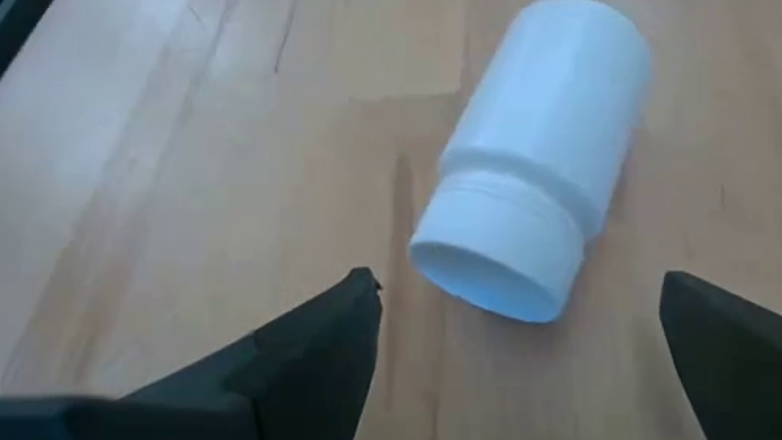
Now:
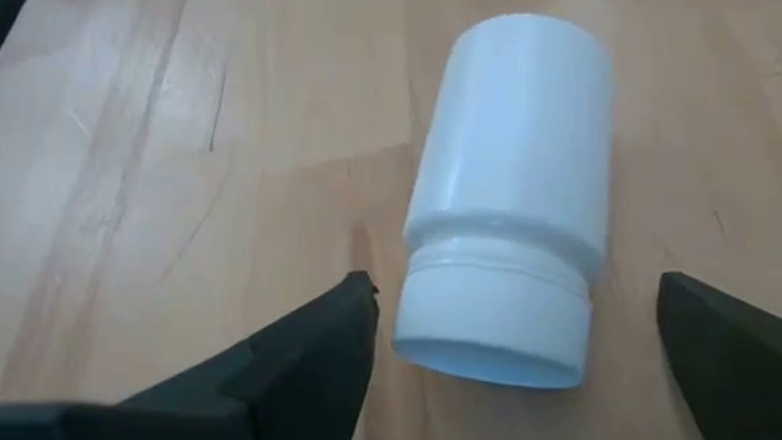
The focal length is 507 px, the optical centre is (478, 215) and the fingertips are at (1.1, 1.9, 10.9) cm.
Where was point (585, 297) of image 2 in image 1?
[580, 249]
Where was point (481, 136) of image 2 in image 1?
[520, 93]
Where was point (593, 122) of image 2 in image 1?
[621, 99]
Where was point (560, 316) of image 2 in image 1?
[553, 250]
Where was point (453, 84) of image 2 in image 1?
[503, 49]
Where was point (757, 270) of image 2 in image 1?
[744, 256]
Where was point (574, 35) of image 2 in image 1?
[621, 25]
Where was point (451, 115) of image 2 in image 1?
[497, 74]
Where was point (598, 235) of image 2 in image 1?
[602, 194]
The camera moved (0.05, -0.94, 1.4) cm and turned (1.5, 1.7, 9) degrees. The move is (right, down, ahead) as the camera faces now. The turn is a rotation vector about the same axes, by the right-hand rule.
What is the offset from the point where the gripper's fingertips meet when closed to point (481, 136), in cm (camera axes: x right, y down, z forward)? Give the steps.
Same point in image 1: (520, 93)
Lens distortion: small
Without the rotation = (520, 93) rotated by (-1.5, -1.7, -9) degrees = (486, 103)
Disparity in y = 103 − 136 = -33 px
Pixels from centre = 103 − 215 = -112 px
Depth = (focal length × move down − pixels from centre × move ahead) ÷ disparity = (507 × (-0.94) − (-112) × 1.4) ÷ (-33) = (-476.58 − (-156.8)) ÷ (-33) = -319.78 ÷ (-33) = 9.7 cm
Right of the camera = (x − centre x) × depth ÷ focal length = (481 − 478) × 9.7 ÷ 507 = 0.1 cm
Down from the camera = (y − centre y) × depth ÷ focal length = (136 − 215) × 9.7 ÷ 507 = -1.5 cm
From the fingertips = (right, down, depth) − fingertips = (0.1, -1.5, 9.7) − (1.1, 1.9, 10.9) = (-1.0, -3.4, -1.2) cm
Would the fingertips close on that exact spot? no
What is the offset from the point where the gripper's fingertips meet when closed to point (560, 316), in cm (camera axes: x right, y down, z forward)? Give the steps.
Same point in image 1: (553, 250)
Lens distortion: small
Without the rotation = (553, 250) rotated by (-1.5, -1.7, -9) degrees = (543, 252)
Disparity in y = 252 − 316 = -64 px
Pixels from centre = 252 − 215 = 37 px
Depth = (focal length × move down − pixels from centre × move ahead) ÷ disparity = (507 × (-0.94) − 37 × 1.4) ÷ (-64) = (-476.58 − 51.8) ÷ (-64) = -528.38 ÷ (-64) = 8.3 cm
Right of the camera = (x − centre x) × depth ÷ focal length = (560 − 478) × 8.3 ÷ 507 = 1.3 cm
Down from the camera = (y − centre y) × depth ÷ focal length = (316 − 215) × 8.3 ÷ 507 = 1.7 cm
From the fingertips = (right, down, depth) − fingertips = (1.3, 1.7, 8.3) − (1.1, 1.9, 10.9) = (0.2, -0.2, -2.6) cm
Would the fingertips close on that exact spot? maybe
